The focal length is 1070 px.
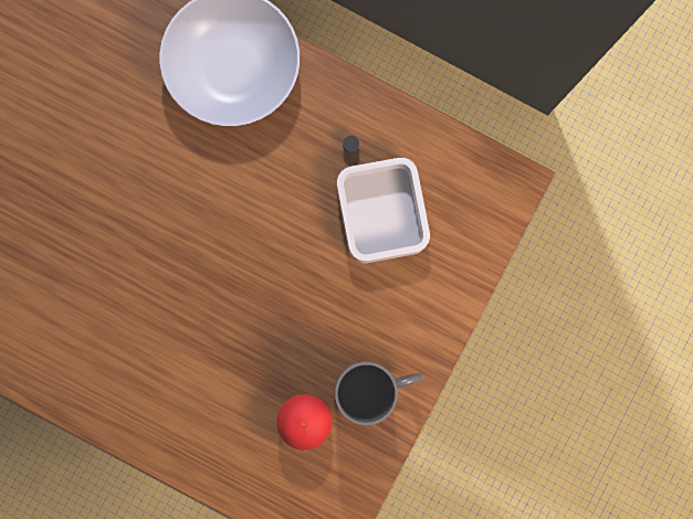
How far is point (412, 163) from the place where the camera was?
4.393 feet

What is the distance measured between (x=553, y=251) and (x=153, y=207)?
923 mm

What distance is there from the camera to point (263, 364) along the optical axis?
4.424 feet

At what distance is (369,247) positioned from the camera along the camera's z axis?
4.467ft

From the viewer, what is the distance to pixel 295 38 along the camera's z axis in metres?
1.343

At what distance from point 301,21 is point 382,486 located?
104.1 centimetres

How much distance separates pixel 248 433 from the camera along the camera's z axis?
134.0cm

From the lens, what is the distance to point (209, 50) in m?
1.379

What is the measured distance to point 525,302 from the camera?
2.021 meters

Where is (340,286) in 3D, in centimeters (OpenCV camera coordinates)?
(-0.7, 3.4, 135.9)

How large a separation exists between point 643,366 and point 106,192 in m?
1.118

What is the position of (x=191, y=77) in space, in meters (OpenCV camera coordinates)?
(-0.197, -0.231, 1.370)

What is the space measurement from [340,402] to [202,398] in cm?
17.2

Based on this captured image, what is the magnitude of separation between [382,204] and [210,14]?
325mm

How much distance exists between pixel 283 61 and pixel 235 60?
0.206 feet

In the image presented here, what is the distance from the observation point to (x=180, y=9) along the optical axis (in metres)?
1.343

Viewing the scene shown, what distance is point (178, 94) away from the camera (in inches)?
52.88

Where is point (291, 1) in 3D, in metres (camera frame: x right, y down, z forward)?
(-0.106, -0.495, 2.063)
